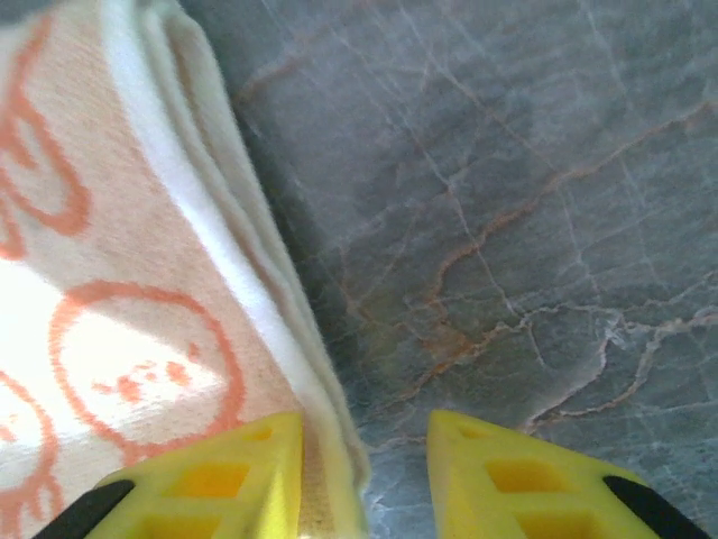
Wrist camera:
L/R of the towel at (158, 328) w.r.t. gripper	left
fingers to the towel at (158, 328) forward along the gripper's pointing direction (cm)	1.3
